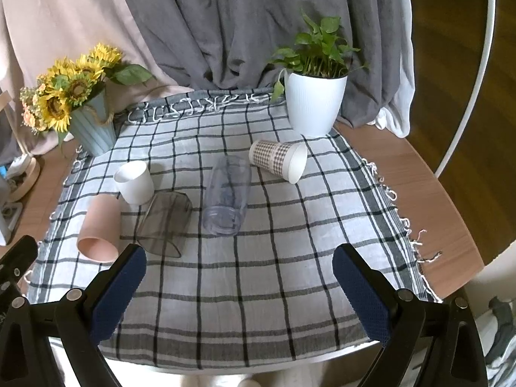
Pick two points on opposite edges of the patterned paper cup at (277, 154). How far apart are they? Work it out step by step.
True size ≈ 6.1 cm
Endpoints: (276, 176), (279, 142)
Size in the image = √((279 − 276)² + (176 − 142)²) = 34 px
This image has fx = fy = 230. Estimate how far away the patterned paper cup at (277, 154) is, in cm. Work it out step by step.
Depth = focal length × true size ÷ size in the image = 230 × 6.1 ÷ 34 = 41.3 cm
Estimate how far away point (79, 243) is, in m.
0.30
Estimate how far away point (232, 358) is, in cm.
23.1
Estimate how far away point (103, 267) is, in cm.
32.9
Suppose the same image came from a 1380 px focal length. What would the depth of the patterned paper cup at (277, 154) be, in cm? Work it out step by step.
Depth = focal length × true size ÷ size in the image = 1380 × 6.1 ÷ 34 = 247.6 cm
